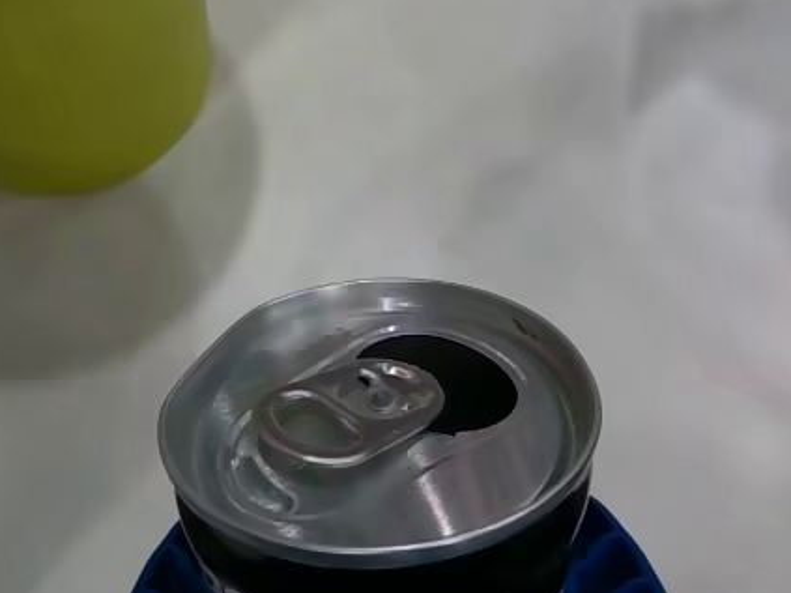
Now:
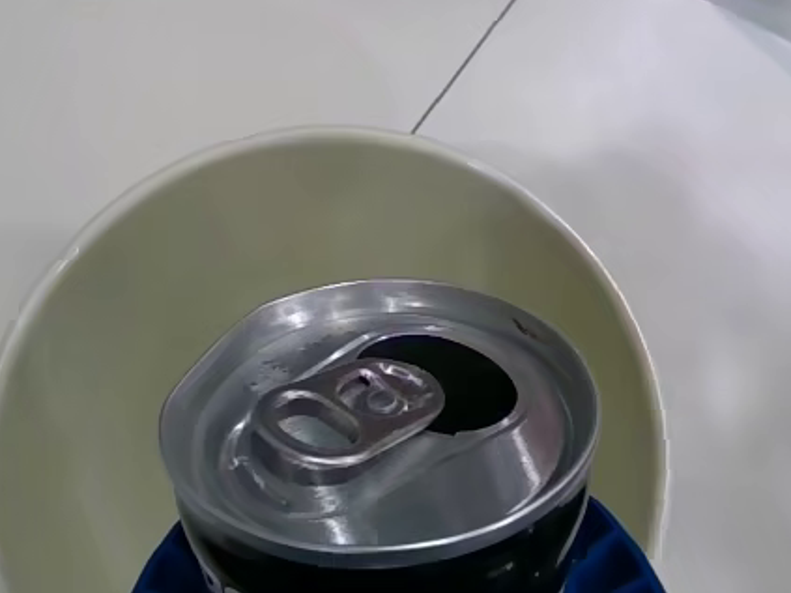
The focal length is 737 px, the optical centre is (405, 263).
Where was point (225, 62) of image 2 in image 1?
out of view
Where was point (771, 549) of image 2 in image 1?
[528, 22]
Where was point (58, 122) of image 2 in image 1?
out of view
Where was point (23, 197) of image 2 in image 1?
out of view
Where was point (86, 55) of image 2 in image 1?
out of view
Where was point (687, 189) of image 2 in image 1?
out of view
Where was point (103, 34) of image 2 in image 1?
out of view
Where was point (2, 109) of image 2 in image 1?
out of view
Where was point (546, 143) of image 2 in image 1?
out of view
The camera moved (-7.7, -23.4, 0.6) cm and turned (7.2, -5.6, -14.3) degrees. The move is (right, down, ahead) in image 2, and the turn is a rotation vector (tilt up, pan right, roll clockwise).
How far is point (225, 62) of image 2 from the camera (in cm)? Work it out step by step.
Same point in image 1: out of view, so can't triangulate
Depth by eye ~ 55.2 cm
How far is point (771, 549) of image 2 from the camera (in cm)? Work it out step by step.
Same point in image 1: (528, 22)
Lens distortion: small
Without the rotation = (528, 22) rotated by (-7.2, 5.6, 14.3) degrees = (643, 162)
Disparity in y = 162 - 549 = -387 px
Pixels from centre = 162 - 263 = -101 px
Depth = (focal length * move down - pixels from centre * move ahead) / disparity = (737 * (-23.4) - (-101) * 0.6) / (-387) = (-17245.8 - (-60.6)) / (-387) = -17185.2 / (-387) = 44.4 cm
